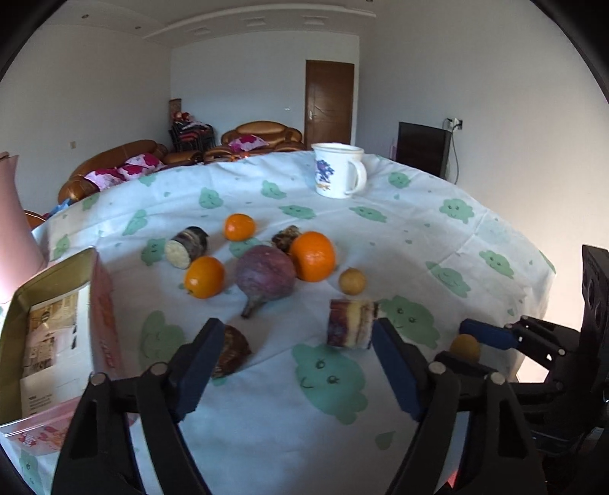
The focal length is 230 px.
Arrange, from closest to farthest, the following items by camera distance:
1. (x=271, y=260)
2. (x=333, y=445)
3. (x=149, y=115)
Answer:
1. (x=333, y=445)
2. (x=271, y=260)
3. (x=149, y=115)

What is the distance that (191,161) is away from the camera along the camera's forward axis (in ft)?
9.48

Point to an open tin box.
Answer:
(61, 300)

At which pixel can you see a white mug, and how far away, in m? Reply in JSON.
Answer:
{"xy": [337, 169], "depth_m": 0.389}

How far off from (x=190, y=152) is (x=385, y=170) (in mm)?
3458

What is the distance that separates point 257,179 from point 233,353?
0.38 meters

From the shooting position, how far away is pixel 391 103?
2121 mm

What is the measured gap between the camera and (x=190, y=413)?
113 mm

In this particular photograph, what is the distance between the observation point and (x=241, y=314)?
186 millimetres

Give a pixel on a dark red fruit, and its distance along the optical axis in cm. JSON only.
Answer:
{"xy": [265, 275], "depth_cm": 17.4}

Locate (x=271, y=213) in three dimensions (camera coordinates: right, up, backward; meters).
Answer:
(-0.040, 0.073, -0.353)

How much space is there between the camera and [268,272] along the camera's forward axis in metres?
0.17

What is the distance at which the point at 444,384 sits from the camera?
2.31 inches

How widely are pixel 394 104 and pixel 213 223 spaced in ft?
9.04

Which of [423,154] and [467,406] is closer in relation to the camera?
[467,406]

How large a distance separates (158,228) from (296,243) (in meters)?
0.24

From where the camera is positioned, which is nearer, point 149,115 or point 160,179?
point 160,179

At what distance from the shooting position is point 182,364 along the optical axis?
6.9cm

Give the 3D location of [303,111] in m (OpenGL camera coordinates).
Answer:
(0.095, 2.679, -3.579)

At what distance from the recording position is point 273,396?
131mm
